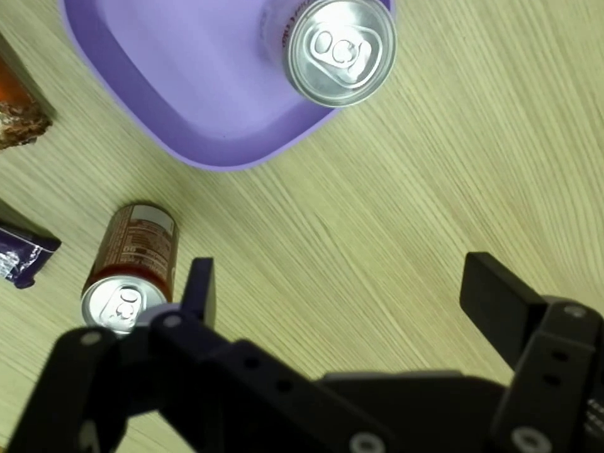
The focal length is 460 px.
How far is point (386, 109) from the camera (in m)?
0.351
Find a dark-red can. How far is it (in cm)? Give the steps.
Pixel: (138, 248)
Edges: (97, 254), (174, 285)
Size in the image = √((174 - 97)² + (285 - 254)²) = 83 px
Physical size ≈ 5.6 cm
Depth = focal length × physical size / size in the image = 460 × 5.6 / 83 = 31.0 cm
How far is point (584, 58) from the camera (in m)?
0.345
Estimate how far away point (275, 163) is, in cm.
36.3
